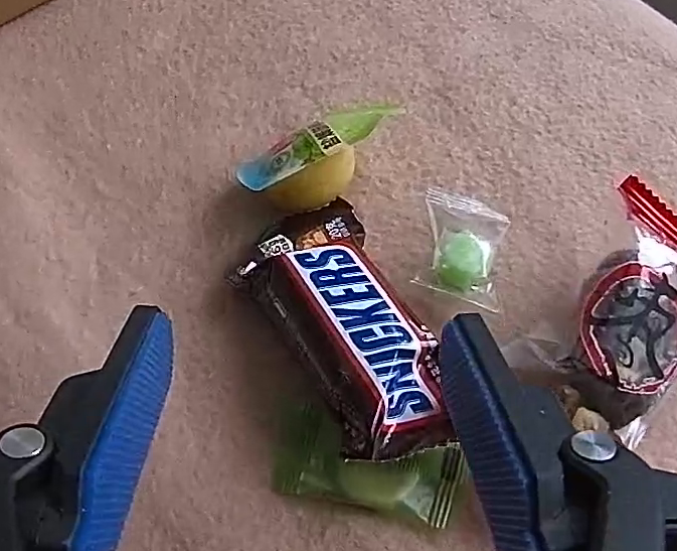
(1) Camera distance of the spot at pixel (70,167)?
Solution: 19.3 cm
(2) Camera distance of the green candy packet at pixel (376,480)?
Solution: 14.8 cm
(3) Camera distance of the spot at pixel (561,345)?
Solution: 14.4 cm
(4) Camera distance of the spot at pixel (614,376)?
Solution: 13.5 cm
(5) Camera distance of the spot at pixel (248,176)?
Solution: 17.6 cm
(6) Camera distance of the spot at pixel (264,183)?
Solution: 16.8 cm
